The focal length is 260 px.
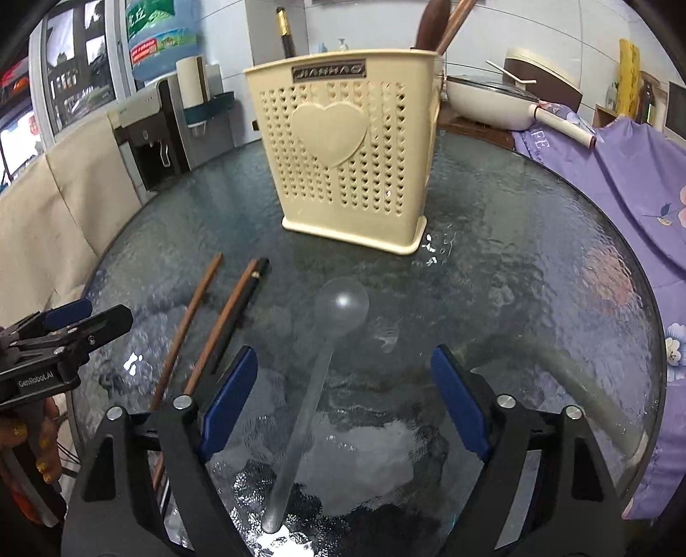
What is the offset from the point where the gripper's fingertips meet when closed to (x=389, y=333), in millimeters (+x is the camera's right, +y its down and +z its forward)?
(29, 0, 37)

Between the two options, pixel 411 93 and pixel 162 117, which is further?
pixel 162 117

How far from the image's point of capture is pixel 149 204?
0.362 metres

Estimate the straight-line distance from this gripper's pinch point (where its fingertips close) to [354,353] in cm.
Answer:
3.1

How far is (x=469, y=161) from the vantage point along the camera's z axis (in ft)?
1.207

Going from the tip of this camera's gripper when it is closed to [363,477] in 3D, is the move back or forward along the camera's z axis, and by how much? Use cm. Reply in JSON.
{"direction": "back", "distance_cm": 2.4}

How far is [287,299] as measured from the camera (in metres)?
0.192

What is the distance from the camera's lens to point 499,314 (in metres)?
0.167

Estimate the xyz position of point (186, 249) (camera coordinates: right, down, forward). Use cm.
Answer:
(-17.0, -2.9, 25.0)

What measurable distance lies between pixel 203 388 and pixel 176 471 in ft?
0.121

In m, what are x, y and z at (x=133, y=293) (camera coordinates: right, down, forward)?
(-0.216, 0.018, 0.209)

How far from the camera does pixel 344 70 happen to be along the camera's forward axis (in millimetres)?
125

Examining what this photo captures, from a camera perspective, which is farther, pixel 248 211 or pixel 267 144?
pixel 248 211

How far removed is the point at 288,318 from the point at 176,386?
9.6cm

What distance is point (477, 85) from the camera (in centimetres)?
46.6

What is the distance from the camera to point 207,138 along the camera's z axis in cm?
75.2

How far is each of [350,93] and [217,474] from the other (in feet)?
0.785

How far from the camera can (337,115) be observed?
151 millimetres

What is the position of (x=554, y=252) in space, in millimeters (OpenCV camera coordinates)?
(219, -25, 209)

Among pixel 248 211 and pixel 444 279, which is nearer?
pixel 444 279

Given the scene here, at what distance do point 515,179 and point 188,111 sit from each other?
34.18 inches

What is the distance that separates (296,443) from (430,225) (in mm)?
218

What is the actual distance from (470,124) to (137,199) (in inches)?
48.54

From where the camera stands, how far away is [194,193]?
1.164 ft

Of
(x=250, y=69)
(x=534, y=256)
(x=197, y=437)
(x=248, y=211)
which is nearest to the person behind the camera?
(x=197, y=437)

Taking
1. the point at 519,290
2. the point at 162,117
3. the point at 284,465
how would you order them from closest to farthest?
the point at 284,465 < the point at 519,290 < the point at 162,117

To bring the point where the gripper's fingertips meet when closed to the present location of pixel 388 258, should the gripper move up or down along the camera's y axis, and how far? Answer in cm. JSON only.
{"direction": "up", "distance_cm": 5.2}
